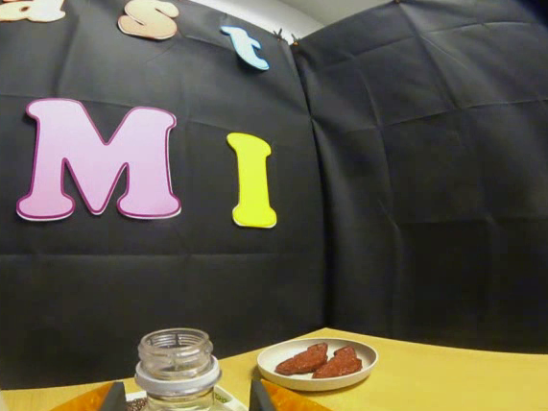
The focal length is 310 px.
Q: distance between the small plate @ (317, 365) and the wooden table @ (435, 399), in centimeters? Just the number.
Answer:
21.5
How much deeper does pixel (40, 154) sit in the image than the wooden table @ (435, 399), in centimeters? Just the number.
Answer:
15.6
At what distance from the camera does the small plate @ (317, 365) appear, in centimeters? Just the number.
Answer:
44.9
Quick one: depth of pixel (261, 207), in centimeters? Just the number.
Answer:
86.9
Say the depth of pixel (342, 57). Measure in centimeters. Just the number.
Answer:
123.0
